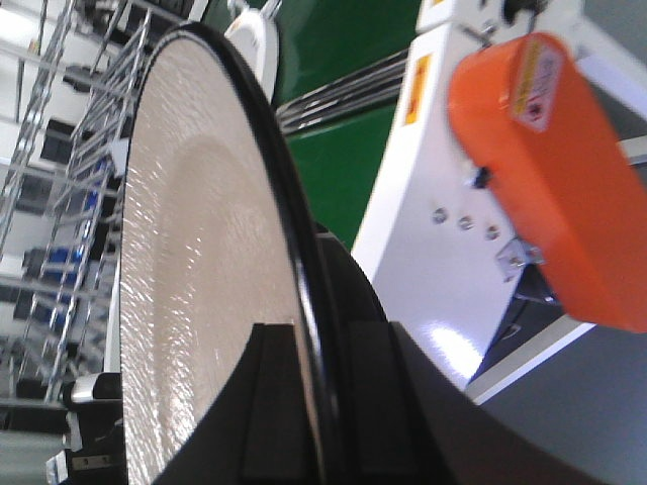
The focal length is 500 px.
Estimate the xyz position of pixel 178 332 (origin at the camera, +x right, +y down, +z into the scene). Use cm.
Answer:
(-6.5, 4.9, 22.8)

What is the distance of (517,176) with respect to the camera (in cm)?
54.1

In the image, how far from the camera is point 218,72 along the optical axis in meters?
0.136

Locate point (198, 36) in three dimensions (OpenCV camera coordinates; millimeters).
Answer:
(-32, -49, 130)

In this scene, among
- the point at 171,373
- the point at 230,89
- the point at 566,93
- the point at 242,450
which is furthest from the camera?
the point at 566,93

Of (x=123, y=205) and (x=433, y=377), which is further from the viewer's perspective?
(x=123, y=205)

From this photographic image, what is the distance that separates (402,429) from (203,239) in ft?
0.492

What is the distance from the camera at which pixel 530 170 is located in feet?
1.715

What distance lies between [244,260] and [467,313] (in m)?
0.488

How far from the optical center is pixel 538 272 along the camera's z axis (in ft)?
2.170

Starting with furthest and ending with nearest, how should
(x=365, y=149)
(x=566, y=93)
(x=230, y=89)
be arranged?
1. (x=365, y=149)
2. (x=566, y=93)
3. (x=230, y=89)

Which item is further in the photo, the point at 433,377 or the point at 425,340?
the point at 425,340

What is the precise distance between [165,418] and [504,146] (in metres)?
0.429

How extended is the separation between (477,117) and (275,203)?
47.0 cm

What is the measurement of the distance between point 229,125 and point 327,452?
10.4cm

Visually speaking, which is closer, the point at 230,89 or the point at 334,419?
the point at 334,419

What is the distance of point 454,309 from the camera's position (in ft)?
1.984

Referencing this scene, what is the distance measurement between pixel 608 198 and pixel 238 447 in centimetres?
58.3

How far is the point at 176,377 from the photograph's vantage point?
0.737 feet

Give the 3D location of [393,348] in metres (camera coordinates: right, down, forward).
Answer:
(0.014, 0.024, 0.098)

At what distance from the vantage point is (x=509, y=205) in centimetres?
58.4

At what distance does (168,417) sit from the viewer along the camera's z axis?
22.4 centimetres

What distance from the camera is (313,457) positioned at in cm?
7.7
